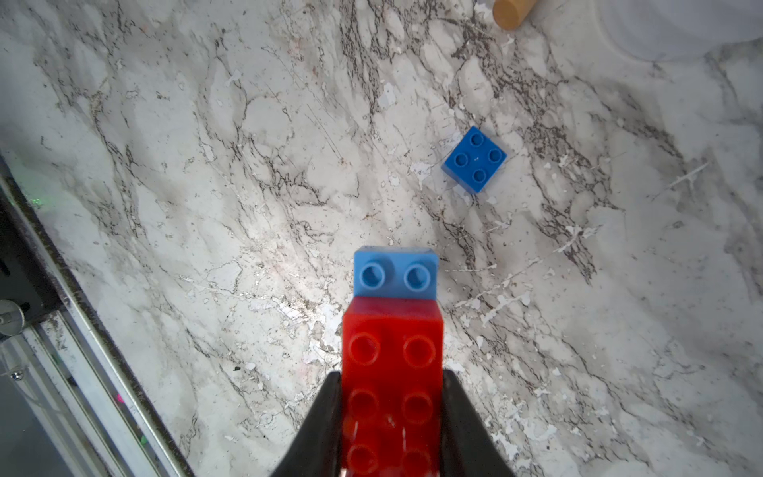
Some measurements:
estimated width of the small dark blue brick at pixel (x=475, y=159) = 3.2cm
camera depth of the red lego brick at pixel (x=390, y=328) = 7.8cm
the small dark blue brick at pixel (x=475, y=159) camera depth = 18.7cm
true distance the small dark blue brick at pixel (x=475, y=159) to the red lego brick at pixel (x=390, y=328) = 14.6cm
